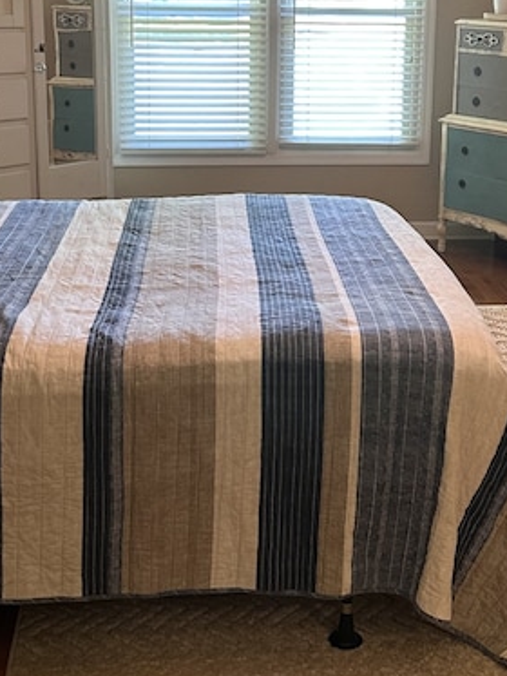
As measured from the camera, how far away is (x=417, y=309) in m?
2.28

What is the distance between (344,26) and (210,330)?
349 centimetres

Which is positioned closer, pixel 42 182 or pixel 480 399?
pixel 480 399

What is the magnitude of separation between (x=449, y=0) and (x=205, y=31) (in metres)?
1.33

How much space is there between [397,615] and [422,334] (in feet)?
2.34

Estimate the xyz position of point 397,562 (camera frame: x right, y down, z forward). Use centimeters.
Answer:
(31, 46, 221)

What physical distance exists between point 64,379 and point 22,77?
9.37ft

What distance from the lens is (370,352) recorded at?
211 centimetres

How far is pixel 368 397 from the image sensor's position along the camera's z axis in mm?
2113

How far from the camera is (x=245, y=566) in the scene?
7.25ft

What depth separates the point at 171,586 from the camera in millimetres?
2215

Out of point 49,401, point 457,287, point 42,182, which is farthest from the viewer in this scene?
point 42,182

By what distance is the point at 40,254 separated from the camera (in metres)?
2.75

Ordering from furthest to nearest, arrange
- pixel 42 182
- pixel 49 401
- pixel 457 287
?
pixel 42 182, pixel 457 287, pixel 49 401

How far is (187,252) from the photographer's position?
2.74m

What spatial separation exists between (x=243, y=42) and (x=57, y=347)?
3.47 metres

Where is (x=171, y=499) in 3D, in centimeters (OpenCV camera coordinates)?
(-17, 32, 215)

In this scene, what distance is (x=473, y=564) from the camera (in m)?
2.22

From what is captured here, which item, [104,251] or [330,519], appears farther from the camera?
[104,251]

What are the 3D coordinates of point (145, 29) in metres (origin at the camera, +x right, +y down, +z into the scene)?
(-0.57, -1.61, 5.13)

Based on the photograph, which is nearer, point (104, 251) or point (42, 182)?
point (104, 251)

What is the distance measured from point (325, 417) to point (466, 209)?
3.20 m

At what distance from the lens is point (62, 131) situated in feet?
15.6
